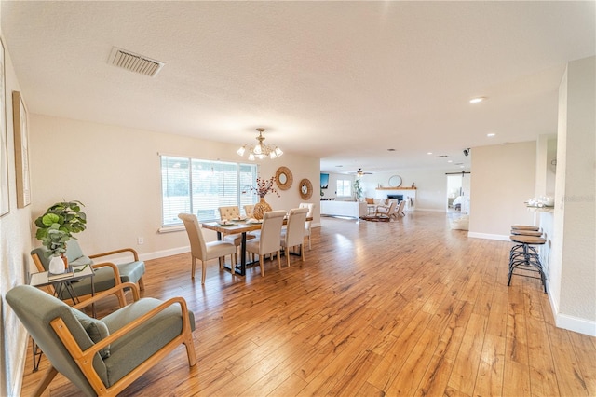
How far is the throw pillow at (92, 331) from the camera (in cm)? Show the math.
Endpoints: (72, 308), (105, 358)
True size ≈ 31.8 cm
Apparent size = √((105 - 72)² + (358 - 308)²) = 60 px
Focal length ≈ 230 px
Distance = focal length × true size / apparent size = 230 × 31.8 / 60 = 121.9 cm
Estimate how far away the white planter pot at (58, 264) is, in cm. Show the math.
Endpoints: (57, 256), (57, 274)
True size ≈ 15.0 cm
Apparent size = 274 - 256 = 18 px
Distance = focal length × true size / apparent size = 230 × 15.0 / 18 = 191.7 cm
